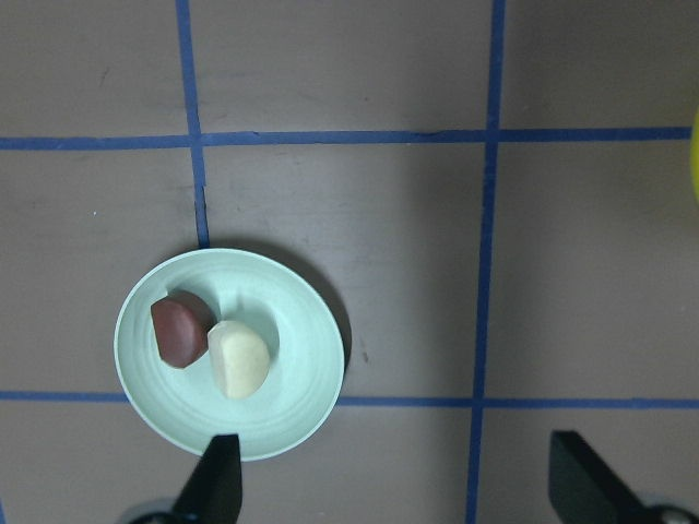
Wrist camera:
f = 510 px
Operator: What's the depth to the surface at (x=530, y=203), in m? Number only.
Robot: 0.419
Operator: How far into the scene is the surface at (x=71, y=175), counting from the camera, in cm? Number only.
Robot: 43.1
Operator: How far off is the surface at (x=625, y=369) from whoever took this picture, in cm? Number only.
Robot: 45.1
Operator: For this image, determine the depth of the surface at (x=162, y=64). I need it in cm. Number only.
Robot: 40.5
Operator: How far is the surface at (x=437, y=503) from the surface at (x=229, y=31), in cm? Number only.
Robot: 46.7
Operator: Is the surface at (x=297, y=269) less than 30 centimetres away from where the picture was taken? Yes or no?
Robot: No
